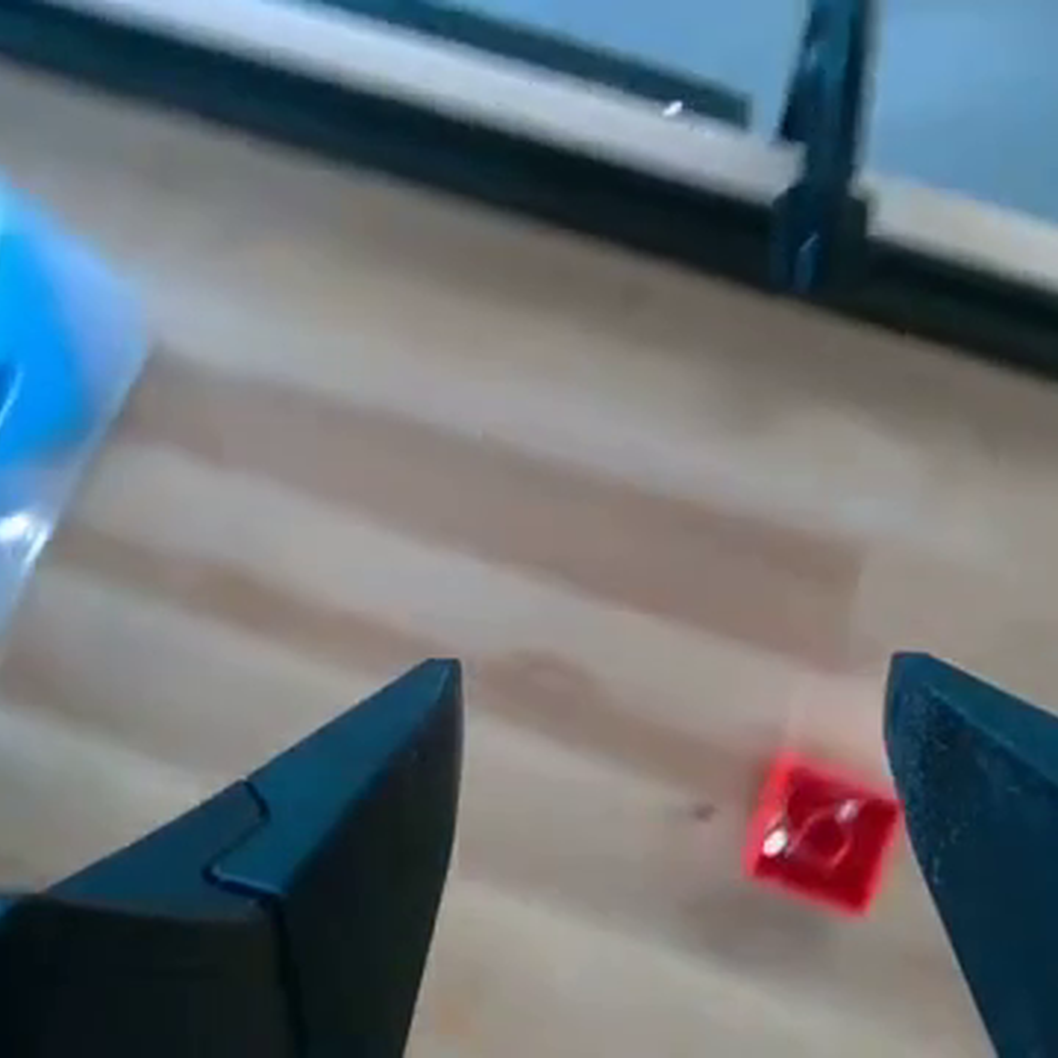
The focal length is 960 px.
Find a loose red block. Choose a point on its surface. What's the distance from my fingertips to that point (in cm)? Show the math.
Where the fingertips would meet: pixel (685, 695), depth ≈ 10.9 cm
Loose red block: pixel (818, 830), depth ≈ 25.2 cm
Ahead = object depth - fingertip depth = 25.2 - 10.9 = 14.3 cm
Right of the fingertips ≈ 4.9 cm
Down from the fingertips ≈ 6.0 cm
Distance = √(ahead² + right² + down²) = √(14.3² + 4.9² + 6.0²) = 16.3 cm
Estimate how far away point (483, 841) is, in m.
0.276
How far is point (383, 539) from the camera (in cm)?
28.3
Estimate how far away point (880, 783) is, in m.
0.272
